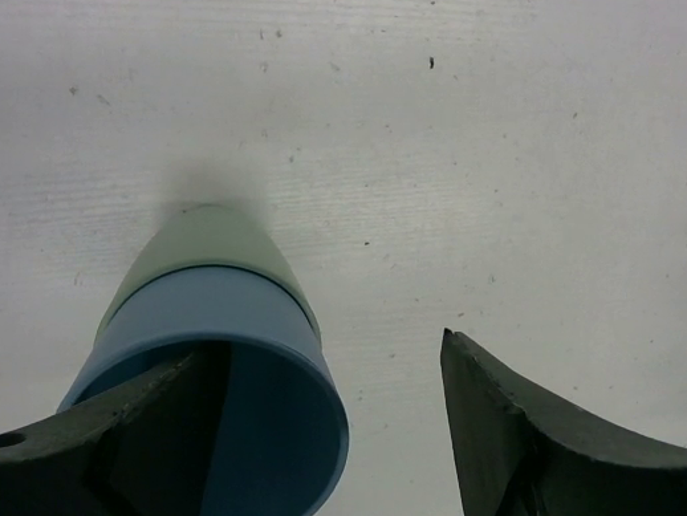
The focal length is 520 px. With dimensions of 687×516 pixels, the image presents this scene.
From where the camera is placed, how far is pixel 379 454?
0.355 meters

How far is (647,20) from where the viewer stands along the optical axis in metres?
0.282

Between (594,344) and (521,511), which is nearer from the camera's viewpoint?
(521,511)

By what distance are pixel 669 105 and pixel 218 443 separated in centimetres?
31.1

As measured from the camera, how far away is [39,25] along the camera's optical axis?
224mm

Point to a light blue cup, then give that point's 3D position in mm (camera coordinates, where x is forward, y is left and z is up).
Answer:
[239,398], at (200, 41, -55)

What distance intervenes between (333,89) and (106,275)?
150 mm

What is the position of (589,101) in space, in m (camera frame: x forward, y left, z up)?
(0.292, -0.140, 0.089)

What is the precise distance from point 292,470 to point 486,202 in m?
0.197

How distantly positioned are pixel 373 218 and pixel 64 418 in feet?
0.716

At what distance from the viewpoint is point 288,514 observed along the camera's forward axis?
156mm

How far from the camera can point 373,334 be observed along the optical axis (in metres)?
0.318

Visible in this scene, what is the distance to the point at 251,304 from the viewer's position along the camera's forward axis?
153 millimetres

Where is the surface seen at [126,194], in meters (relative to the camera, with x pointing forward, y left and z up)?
(0.257, 0.106, 0.031)

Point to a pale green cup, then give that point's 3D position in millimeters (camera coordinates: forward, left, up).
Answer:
[212, 243], at (201, 50, 5)

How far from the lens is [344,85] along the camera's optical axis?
26.1 cm

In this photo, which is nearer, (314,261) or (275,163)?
(275,163)

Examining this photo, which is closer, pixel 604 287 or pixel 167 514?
pixel 167 514

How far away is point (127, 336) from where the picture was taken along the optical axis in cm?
13.1
